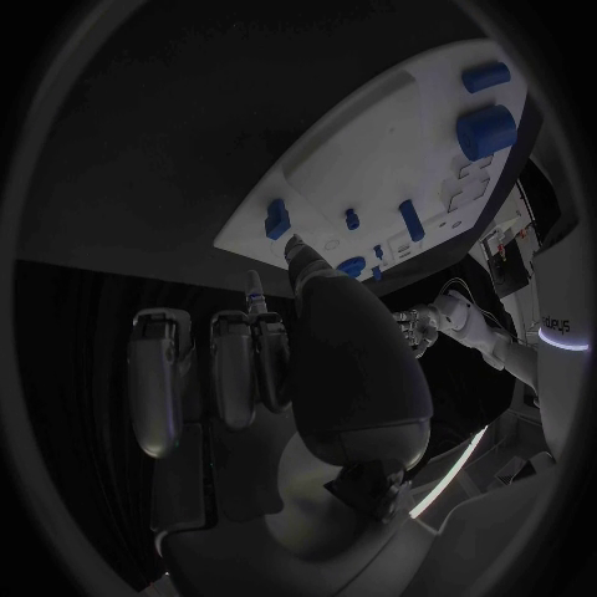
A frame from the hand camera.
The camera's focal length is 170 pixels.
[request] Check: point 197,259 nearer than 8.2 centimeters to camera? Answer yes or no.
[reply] No.
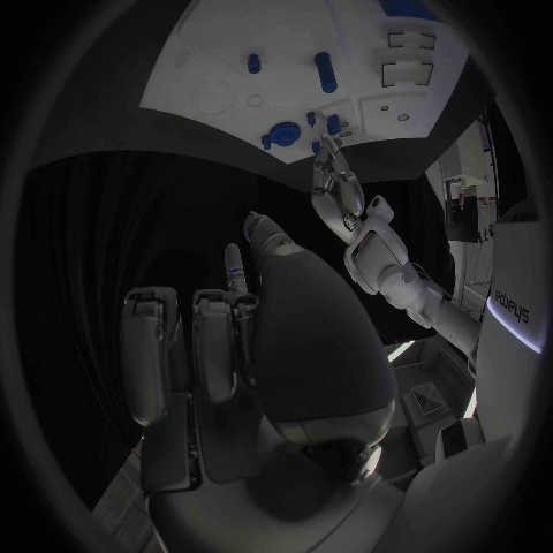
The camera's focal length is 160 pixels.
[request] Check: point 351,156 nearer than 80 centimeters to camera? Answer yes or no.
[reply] Yes.
